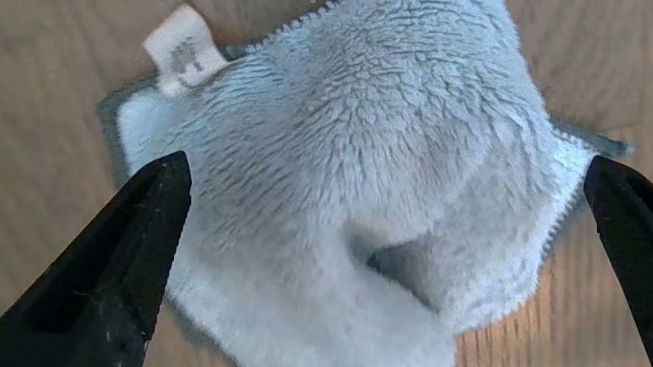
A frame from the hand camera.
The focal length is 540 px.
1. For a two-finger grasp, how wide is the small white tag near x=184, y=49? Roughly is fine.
Maybe 2 cm.
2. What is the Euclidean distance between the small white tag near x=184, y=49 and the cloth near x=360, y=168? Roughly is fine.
It comes to 6 cm.
